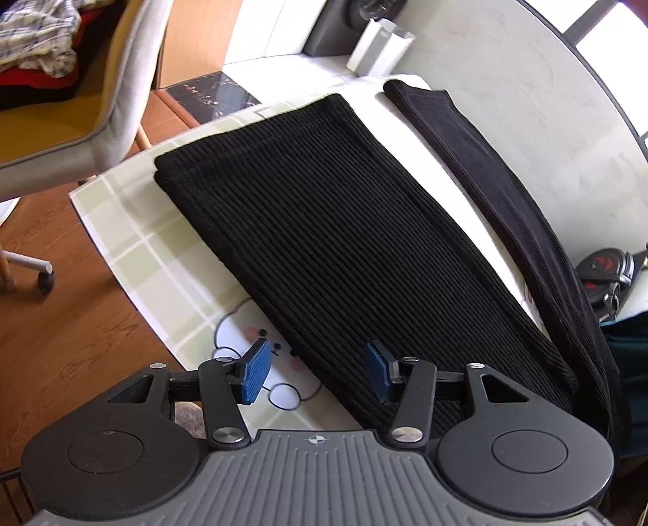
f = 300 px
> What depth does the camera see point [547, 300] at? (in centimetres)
about 30.0 cm
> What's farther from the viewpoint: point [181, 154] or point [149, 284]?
point [181, 154]
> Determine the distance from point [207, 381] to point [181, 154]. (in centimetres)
about 16.3 cm
